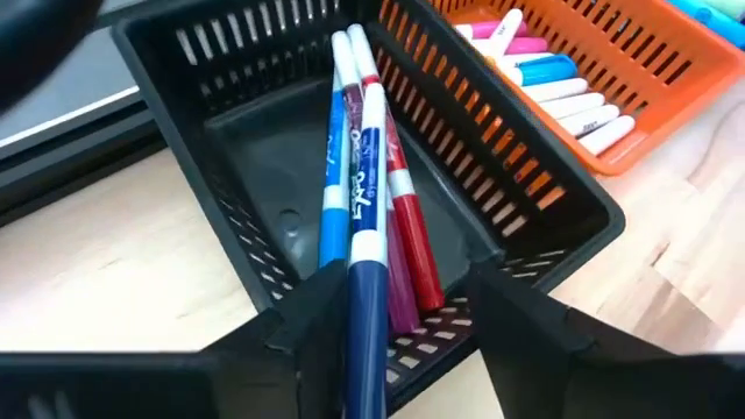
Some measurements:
**Question:** which way does the red-and-white marker located at <431, 297> need to move to get to the black bin located at <228, 57>? left or right?
a) right
b) left
**Answer:** b)

**Question:** With respect to the picture, does the black bin located at <228, 57> head down or up to reach the white-bodied marker located at <598, 140>?
a) down
b) up
**Answer:** a)

**Question:** Would a 170 millimeters advance along the gripper axis leave the fingertips short of the level of the black bin located at <228, 57>?
a) Yes
b) No
**Answer:** b)

**Question:** Select right or left: where is the red-and-white marker located at <431, 297> relative to the white-bodied marker located at <598, 140> in the photo?
a) left
b) right
**Answer:** a)

**Question:** To put the white-bodied marker located at <598, 140> where the blue marker located at <366, 333> is, should it go right or left in the photo?
a) left
b) right
**Answer:** a)

**Question:** Considering only the vertical axis of the image, is the blue marker located at <366, 333> down or up from the black bin located at <228, 57>?
a) down
b) up
**Answer:** a)

**Question:** Assuming the white-bodied marker located at <598, 140> stays put, should the red-and-white marker located at <431, 297> be carried down or up in the picture to reach it?
a) up
b) down
**Answer:** a)

